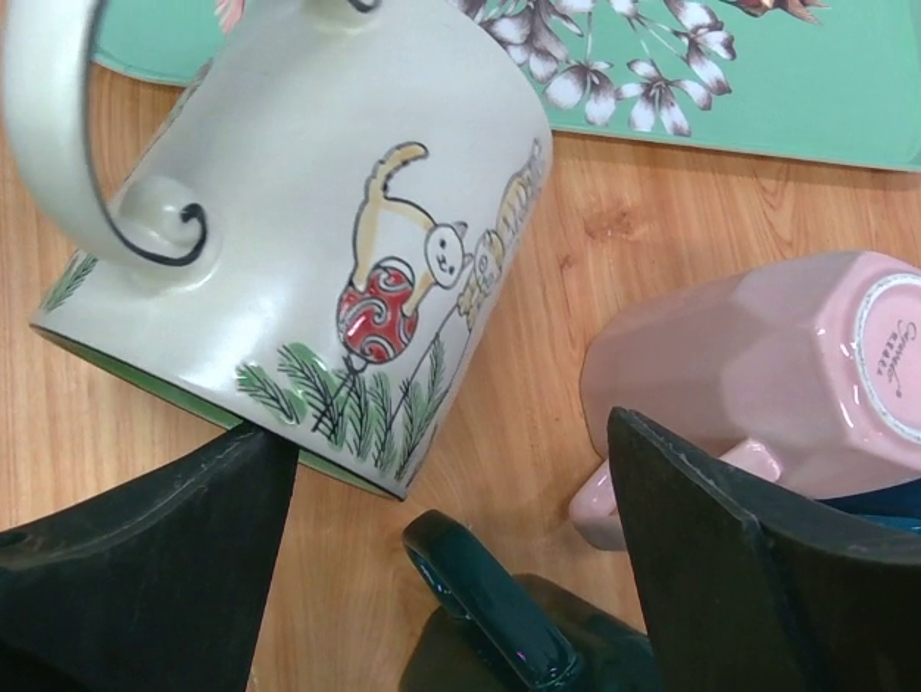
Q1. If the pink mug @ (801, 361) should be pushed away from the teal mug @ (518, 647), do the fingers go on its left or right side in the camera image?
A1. left

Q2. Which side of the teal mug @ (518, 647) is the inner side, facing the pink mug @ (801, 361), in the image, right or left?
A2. right

